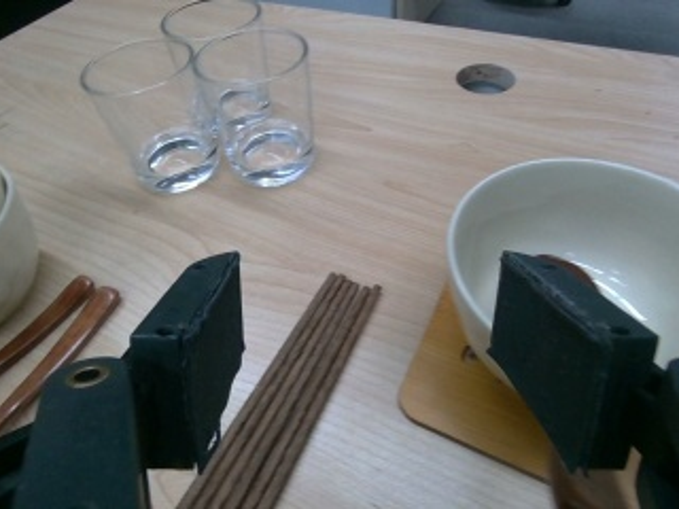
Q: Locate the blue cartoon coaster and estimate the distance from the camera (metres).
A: I can't tell, because I don't see any blue cartoon coaster.
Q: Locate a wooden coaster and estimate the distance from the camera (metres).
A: x=455, y=391, 0.22 m
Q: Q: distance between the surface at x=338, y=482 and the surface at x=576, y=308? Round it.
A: 0.16 m
